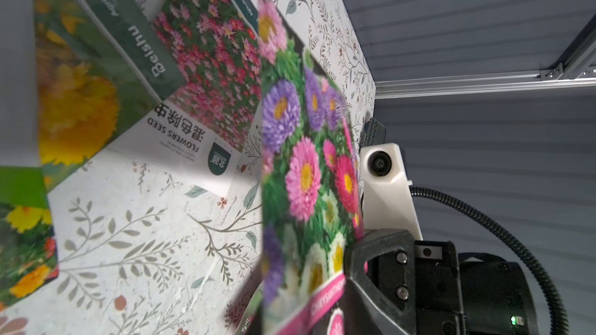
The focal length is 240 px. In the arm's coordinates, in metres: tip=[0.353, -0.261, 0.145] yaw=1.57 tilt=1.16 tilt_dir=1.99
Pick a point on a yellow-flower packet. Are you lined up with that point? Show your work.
Yellow-flower packet: pixel (77, 106)
Spot straight below the gripper: (125, 238)
Error right in the image ≈ -0.019 m
Error up in the image ≈ 0.074 m
Image right, in the arm's axes = (cos(yaw), sin(yaw)) = (cos(1.57), sin(1.57)) = (0.001, 1.000)
Image up, in the arm's axes = (-sin(yaw), cos(yaw)) = (-1.000, 0.001)
Move = error right * image right + error up * image up = -0.019 * (0.001, 1.000) + 0.074 * (-1.000, 0.001) = (-0.074, -0.019) m
New position = tip + move = (0.353, -0.261) + (-0.074, -0.019) = (0.279, -0.280) m
Length of the move = sqrt((-0.074)^2 + (-0.019)^2) = 0.076 m
Lined up (within 0.02 m)? 0.076 >= 0.02, so no
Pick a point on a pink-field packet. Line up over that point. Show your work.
Pink-field packet: pixel (201, 70)
Spot straight below the gripper: (125, 238)
Error right in the image ≈ 0.059 m
Error up in the image ≈ 0.109 m
Image right, in the arm's axes = (cos(yaw), sin(yaw)) = (cos(1.57), sin(1.57)) = (0.001, 1.000)
Image up, in the arm's axes = (-sin(yaw), cos(yaw)) = (-1.000, 0.001)
Move = error right * image right + error up * image up = 0.059 * (0.001, 1.000) + 0.109 * (-1.000, 0.001) = (-0.109, 0.059) m
New position = tip + move = (0.353, -0.261) + (-0.109, 0.059) = (0.244, -0.202) m
Length of the move = sqrt((-0.109)^2 + 0.059^2) = 0.124 m
Lined up before the move (within 0.02 m)? 0.124 >= 0.02, so no
